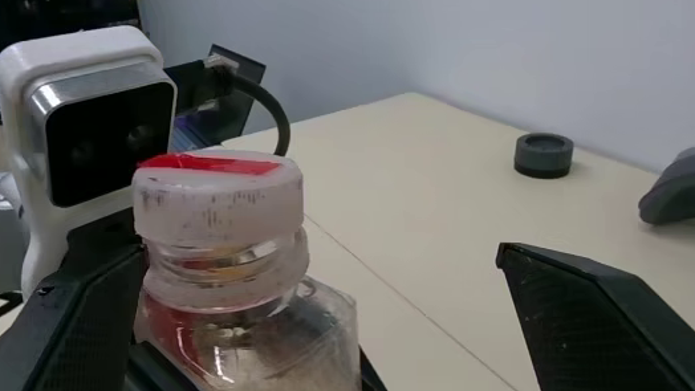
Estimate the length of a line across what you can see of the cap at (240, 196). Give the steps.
True size ≈ 3.5 cm
Opposite edges: (134, 202), (301, 193)
Size in pixels = sqrt((301 - 134)^2 + (202 - 193)^2) = 167 px
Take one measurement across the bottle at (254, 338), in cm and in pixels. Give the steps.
True size ≈ 5.2 cm
Opposite edges: (150, 340), (357, 338)
Size in pixels = sqrt((357 - 150)^2 + (340 - 338)^2) = 207 px
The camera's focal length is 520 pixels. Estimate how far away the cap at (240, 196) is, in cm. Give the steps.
Depth = focal length * true size / size in pixels = 520 * 3.5 / 167 = 10.9 cm
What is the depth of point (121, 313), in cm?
8.5
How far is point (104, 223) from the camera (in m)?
0.167
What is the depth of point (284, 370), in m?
0.120
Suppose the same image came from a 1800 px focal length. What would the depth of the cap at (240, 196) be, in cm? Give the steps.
Depth = focal length * true size / size in pixels = 1800 * 3.5 / 167 = 37.7 cm
